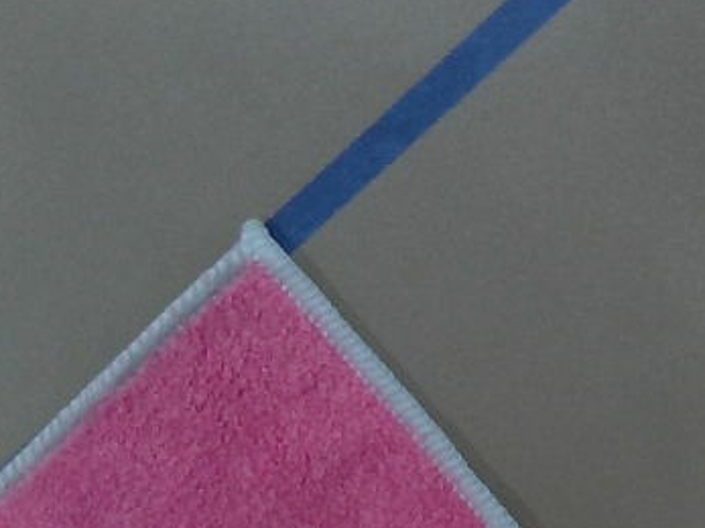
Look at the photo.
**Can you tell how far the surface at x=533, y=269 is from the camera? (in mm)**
The depth is 215 millimetres.

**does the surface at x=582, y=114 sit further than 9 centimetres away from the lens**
yes

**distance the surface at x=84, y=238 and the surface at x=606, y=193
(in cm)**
Best guess: 13.3 centimetres.

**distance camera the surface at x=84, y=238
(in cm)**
The surface at x=84, y=238 sits about 25.0 centimetres away.

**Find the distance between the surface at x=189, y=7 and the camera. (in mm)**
Somewhere near 240 millimetres.

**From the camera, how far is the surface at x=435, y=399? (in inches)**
Looks like 8.8 inches.

